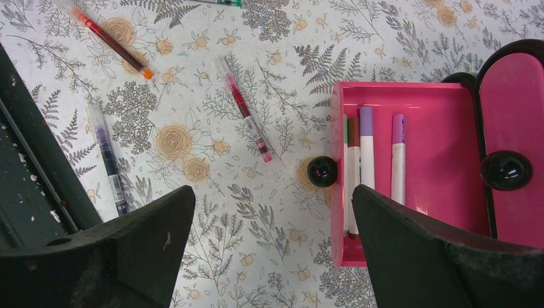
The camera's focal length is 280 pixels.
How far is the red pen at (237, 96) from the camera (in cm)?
33.7
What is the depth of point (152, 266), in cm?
9.8
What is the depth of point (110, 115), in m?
0.32
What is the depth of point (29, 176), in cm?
29.6
